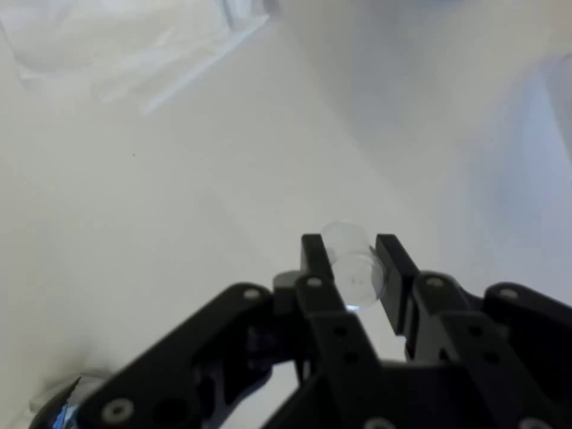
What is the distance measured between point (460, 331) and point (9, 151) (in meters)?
0.267

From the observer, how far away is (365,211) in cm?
27.0

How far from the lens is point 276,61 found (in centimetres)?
24.4

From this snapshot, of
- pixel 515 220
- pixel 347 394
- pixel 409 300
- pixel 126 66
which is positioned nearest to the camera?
pixel 347 394

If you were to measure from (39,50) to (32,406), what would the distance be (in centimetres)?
24.1

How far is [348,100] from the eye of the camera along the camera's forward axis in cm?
25.0

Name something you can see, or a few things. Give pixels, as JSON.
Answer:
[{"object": "clear see-through lid", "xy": [358, 280]}]

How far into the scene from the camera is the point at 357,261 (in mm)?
157

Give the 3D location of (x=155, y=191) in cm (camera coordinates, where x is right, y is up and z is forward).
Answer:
(-8.0, 1.4, 26.5)

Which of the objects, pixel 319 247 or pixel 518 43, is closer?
pixel 319 247

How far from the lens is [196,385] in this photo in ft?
0.298

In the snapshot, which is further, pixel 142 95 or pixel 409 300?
pixel 142 95

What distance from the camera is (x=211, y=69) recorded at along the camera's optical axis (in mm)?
244

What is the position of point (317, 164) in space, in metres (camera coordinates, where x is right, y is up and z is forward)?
(0.019, 0.030, 0.261)

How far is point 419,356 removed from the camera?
0.405 feet

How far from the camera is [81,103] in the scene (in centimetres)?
24.9

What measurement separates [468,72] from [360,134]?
66 mm

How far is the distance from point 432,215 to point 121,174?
191 millimetres
